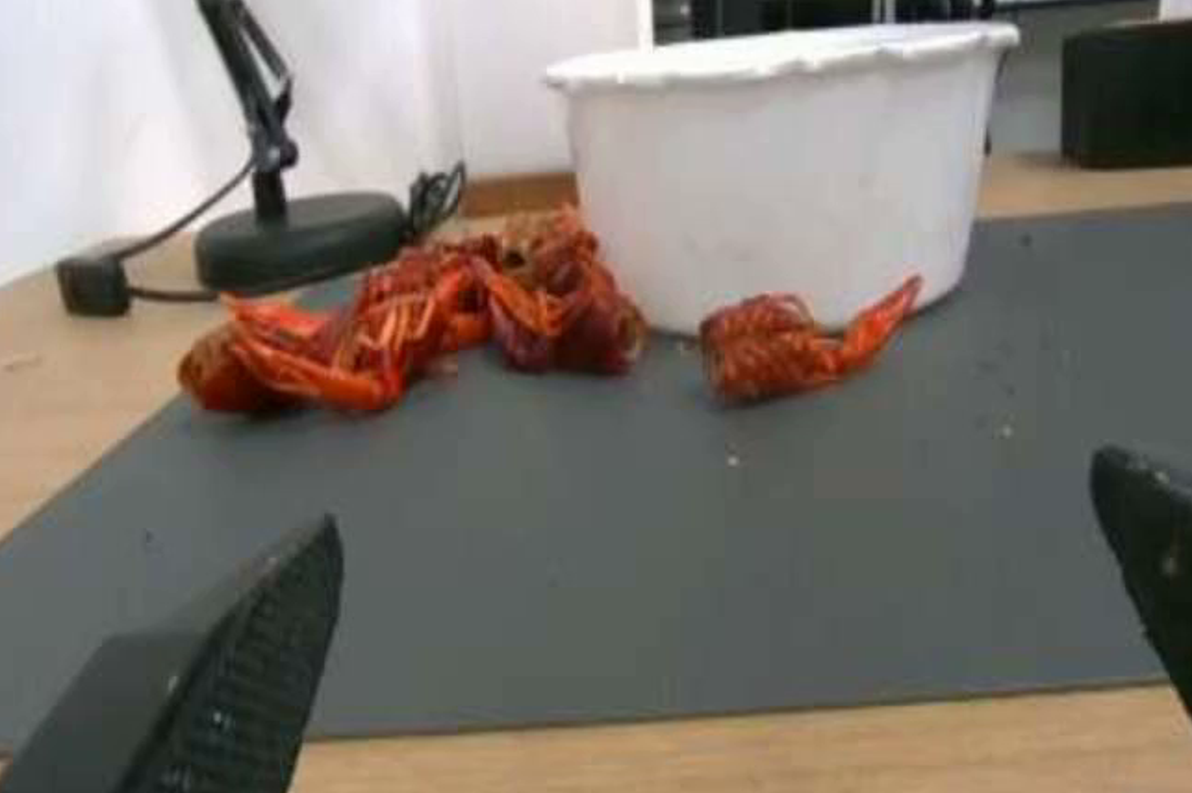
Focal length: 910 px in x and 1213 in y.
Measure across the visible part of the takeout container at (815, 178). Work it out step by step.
Real size ≈ 17.8 cm
Edge pixels: (581, 198), (979, 165)
Size in pixels = √((979 - 581)² + (198 - 165)²) = 399 px
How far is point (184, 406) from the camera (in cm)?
39.4
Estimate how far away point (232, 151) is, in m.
0.775
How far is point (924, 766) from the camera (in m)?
0.177
